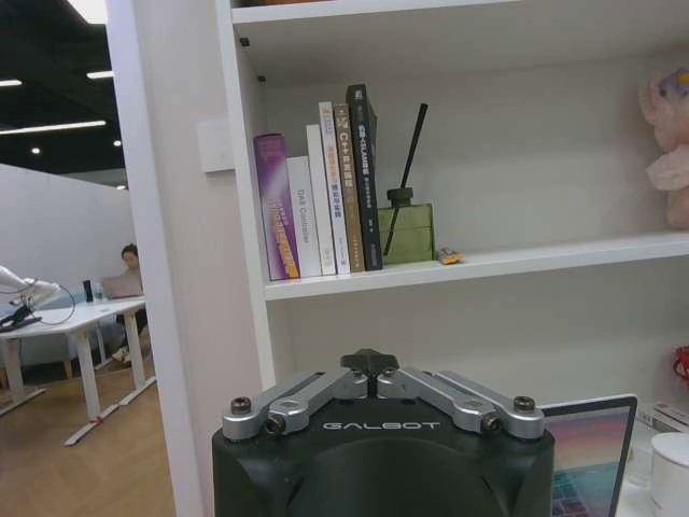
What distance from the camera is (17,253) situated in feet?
12.899

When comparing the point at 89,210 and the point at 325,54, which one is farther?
the point at 89,210

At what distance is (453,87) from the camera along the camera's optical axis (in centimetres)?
76.9

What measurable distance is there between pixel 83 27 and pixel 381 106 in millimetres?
5376

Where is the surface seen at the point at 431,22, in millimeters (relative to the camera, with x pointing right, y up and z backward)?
(114, 320, -560)

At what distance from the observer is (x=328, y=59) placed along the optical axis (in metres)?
0.653

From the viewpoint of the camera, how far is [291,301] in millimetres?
784

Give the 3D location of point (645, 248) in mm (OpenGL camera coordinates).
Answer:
(401, 19, -560)

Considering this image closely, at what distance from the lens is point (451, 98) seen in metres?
0.770

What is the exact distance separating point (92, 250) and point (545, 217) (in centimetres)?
531.8

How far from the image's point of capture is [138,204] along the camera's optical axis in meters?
0.765

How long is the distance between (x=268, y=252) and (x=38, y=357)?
14.156ft

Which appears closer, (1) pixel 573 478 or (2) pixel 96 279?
(1) pixel 573 478

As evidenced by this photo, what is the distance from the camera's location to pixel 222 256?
0.787 m

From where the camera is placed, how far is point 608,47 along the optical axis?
720mm

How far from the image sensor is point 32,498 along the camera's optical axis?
205.4 cm

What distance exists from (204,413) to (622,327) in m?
0.827

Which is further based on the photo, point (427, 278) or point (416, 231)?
point (416, 231)

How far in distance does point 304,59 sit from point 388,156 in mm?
224

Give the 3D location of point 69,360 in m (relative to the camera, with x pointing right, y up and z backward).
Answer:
(-2.520, -0.892, -3.850)

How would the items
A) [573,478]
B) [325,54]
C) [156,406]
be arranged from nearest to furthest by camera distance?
1. [573,478]
2. [325,54]
3. [156,406]

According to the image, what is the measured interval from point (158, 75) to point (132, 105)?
70mm

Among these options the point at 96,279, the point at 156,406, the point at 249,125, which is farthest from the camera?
the point at 96,279
